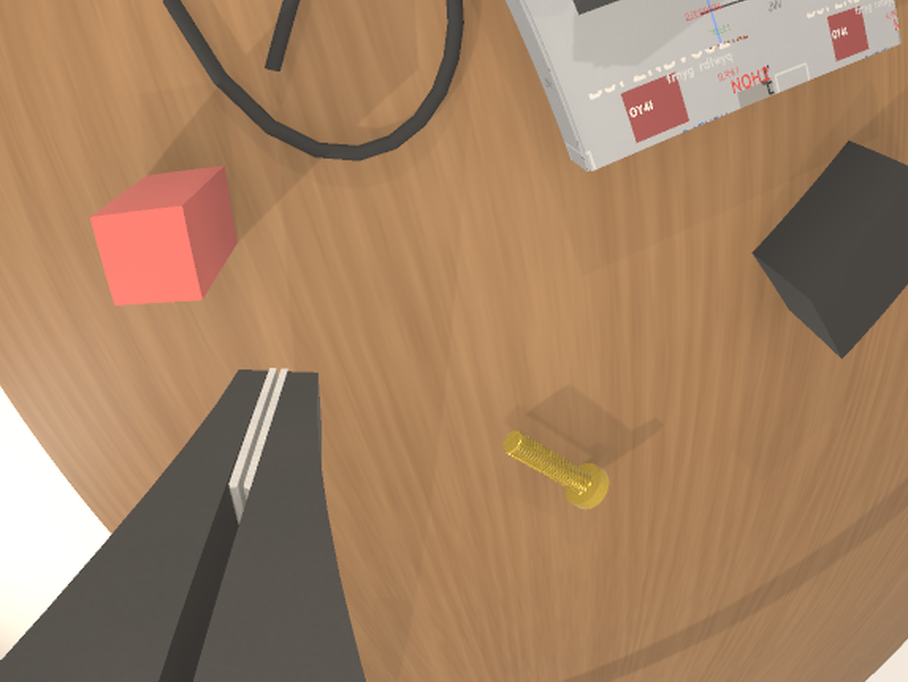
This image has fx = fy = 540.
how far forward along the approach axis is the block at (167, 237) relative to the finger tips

2.7 centimetres

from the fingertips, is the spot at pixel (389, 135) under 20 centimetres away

Yes

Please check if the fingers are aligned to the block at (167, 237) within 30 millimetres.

No

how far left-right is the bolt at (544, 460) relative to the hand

8.1 centimetres to the right

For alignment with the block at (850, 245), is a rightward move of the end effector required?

Yes

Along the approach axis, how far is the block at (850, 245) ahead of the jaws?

3.6 centimetres

